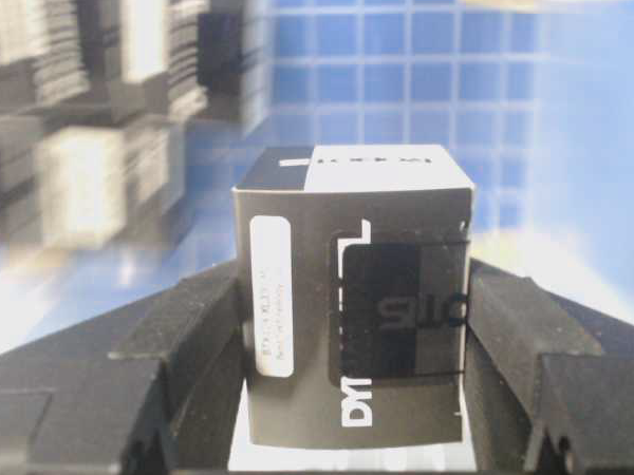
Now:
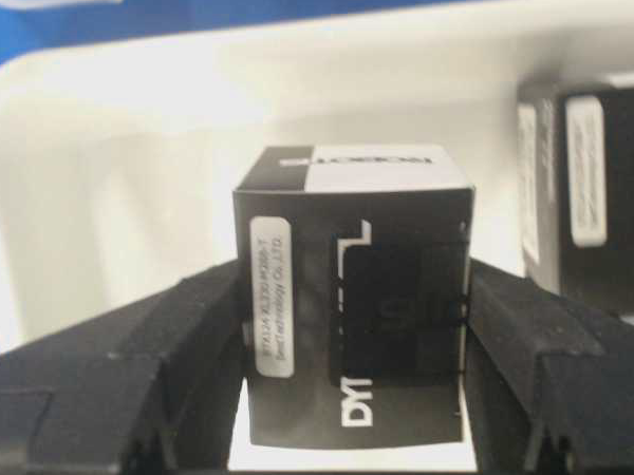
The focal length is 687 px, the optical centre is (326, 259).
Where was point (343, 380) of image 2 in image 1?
moved
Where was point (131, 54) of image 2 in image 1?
hidden
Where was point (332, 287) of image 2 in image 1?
moved
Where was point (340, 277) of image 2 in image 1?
moved
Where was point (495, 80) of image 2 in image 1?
hidden
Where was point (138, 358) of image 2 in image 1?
on the gripper
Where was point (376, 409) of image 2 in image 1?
moved
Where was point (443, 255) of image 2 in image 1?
moved
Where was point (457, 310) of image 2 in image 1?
moved
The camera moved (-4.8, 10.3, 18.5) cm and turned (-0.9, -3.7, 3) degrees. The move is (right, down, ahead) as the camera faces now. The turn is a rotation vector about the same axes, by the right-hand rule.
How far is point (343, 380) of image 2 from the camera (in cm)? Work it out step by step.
In image 1: it moved, so can't triangulate
Depth ≈ 13.6 cm
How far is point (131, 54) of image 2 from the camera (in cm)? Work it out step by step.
In image 1: hidden, so can't triangulate
Depth ≈ 18.5 cm
